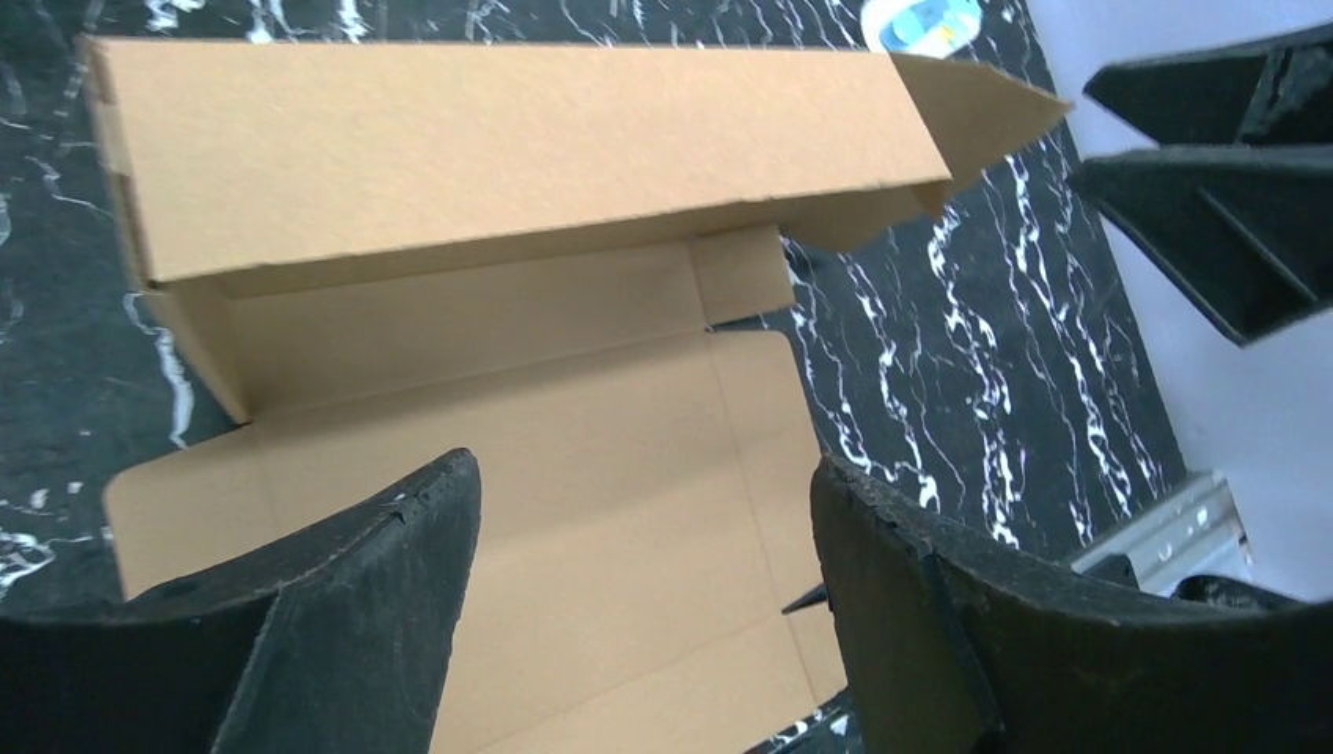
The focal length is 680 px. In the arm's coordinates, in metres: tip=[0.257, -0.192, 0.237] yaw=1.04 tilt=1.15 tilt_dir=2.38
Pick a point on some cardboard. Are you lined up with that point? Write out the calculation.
Cardboard: at (451, 231)
Going straight down, the gripper lands at: (449, 503)
Gap right in the picture ≈ -0.039 m
Gap up in the picture ≈ 0.060 m
Picture right, in the arm's axes = (cos(yaw), sin(yaw)) = (cos(1.04), sin(1.04)) = (0.506, 0.862)
Picture up, in the arm's axes = (-sin(yaw), cos(yaw)) = (-0.862, 0.506)
Move = gap right * picture right + gap up * picture up = -0.039 * (0.506, 0.862) + 0.060 * (-0.862, 0.506) = (-0.071, -0.003) m
Goal = tip + move = (0.257, -0.192) + (-0.071, -0.003) = (0.186, -0.195) m
Length of the move = sqrt((-0.071)^2 + (-0.003)^2) = 0.071 m
Lined up (within 0.02 m)? 0.071 >= 0.02, so no
